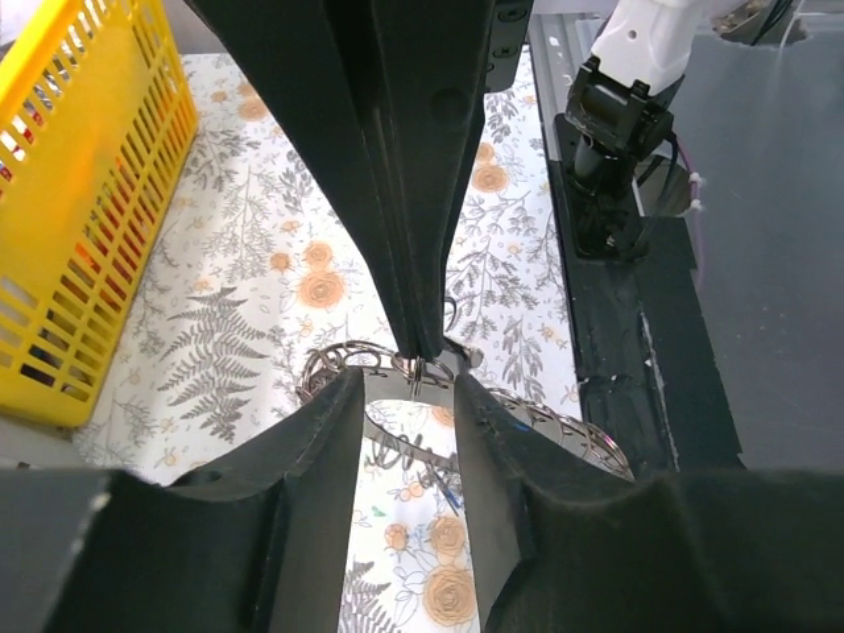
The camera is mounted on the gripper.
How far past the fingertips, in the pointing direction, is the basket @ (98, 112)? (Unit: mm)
311

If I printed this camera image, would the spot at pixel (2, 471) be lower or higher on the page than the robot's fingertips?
lower

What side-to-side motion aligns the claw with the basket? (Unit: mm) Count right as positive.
-254

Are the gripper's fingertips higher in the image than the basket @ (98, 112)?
no

